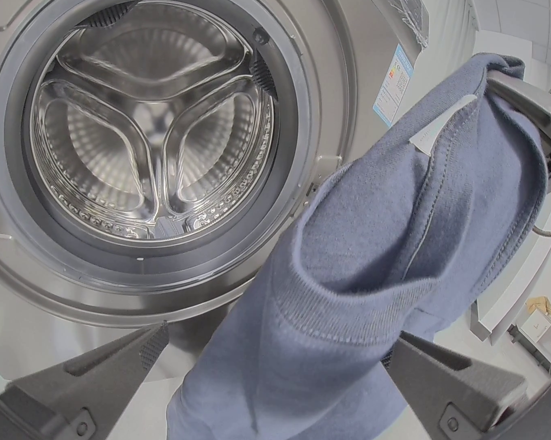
In camera coordinates, pixel (178, 318) has a depth of 10.9 in.
Depth comparison of pixel (107, 300) and pixel (236, 228): the farther is pixel (236, 228).
The z-distance from the camera to pixel (190, 273) is 10.0 in.
From pixel (242, 54) to pixel (236, 228) it is 15.6 in.
